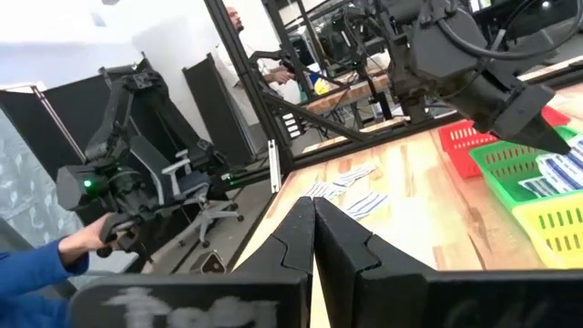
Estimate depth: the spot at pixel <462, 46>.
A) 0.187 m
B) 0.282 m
B)
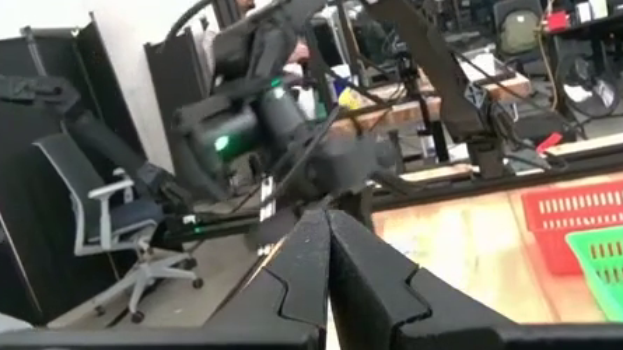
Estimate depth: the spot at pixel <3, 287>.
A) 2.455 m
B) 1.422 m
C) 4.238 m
A)
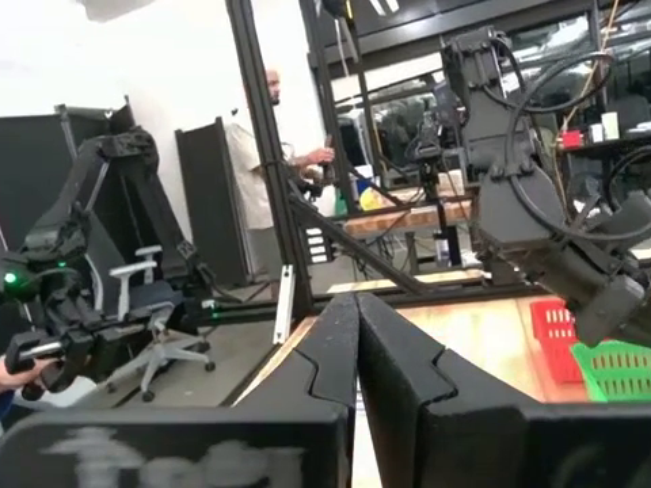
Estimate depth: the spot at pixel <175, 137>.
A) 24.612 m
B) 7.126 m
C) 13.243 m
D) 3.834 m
D)
